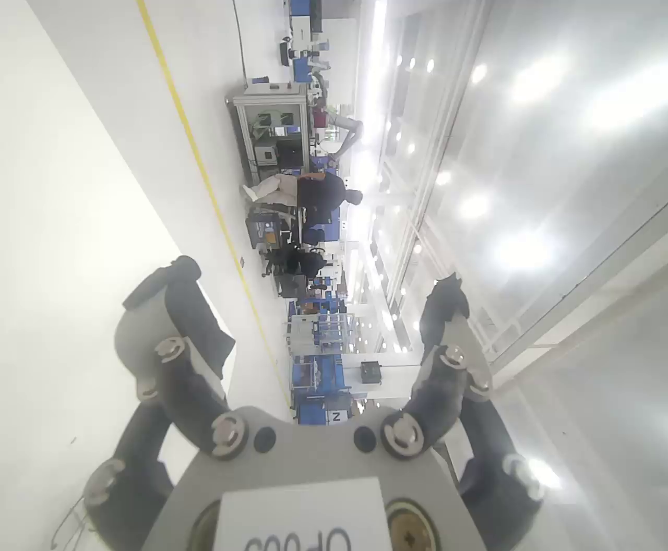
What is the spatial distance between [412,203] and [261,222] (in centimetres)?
411.9

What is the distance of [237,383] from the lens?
269.8 centimetres

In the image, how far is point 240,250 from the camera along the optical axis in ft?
9.744

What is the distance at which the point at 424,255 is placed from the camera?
565.0 centimetres

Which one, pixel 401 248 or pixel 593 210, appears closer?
pixel 593 210

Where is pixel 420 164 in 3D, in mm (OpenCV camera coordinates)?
(2243, -2482, 5275)

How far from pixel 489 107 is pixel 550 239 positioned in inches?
87.63

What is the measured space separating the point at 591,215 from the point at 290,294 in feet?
15.646

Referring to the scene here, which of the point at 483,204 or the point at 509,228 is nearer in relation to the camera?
the point at 509,228

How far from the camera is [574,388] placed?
3419 mm

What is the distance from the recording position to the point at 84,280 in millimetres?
338

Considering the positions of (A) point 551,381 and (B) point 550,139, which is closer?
(B) point 550,139

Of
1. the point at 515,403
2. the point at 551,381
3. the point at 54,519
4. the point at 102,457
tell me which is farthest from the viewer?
the point at 515,403

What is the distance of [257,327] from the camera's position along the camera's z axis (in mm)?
3503

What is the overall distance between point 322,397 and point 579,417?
15.692 ft

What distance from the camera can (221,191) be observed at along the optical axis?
97.14 inches

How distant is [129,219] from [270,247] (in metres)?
3.434

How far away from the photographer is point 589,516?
3261 mm

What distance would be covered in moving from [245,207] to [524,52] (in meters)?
4.162

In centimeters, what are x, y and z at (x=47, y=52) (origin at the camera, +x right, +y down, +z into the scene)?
(-35.4, -28.5, 30.0)

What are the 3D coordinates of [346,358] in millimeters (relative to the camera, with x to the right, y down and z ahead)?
(657, 2228, 6130)

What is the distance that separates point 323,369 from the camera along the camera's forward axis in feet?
20.049

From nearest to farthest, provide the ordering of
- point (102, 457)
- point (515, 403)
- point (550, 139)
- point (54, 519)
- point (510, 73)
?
point (54, 519) → point (102, 457) → point (550, 139) → point (510, 73) → point (515, 403)
